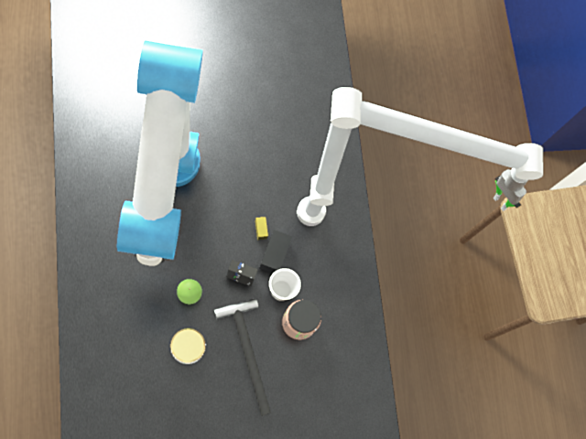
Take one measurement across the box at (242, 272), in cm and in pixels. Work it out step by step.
Actual span ~ 6.6 cm
Opposite edges: (229, 268), (254, 277)
Span in pixels = sqrt((254 - 229)**2 + (277 - 268)**2) = 27 px
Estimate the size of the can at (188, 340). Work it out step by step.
Actual span ~ 8.6 cm
Opposite edges: (188, 328), (188, 363)
Span in pixels = 363 - 328 = 35 px
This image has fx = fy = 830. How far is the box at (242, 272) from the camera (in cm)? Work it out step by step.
Distance = focal length * actual span / span in pixels = 830 * 6.6 / 27 = 202.9 cm
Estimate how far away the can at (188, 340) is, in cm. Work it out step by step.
Distance = focal length * actual span / span in pixels = 830 * 8.6 / 35 = 203.9 cm
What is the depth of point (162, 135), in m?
1.638
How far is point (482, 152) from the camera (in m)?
1.702
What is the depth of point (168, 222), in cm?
168.3
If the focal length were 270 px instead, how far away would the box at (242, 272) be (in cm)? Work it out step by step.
Distance = focal length * actual span / span in pixels = 270 * 6.6 / 27 = 66.0 cm
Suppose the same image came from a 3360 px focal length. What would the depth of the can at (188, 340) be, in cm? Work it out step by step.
Distance = focal length * actual span / span in pixels = 3360 * 8.6 / 35 = 825.6 cm
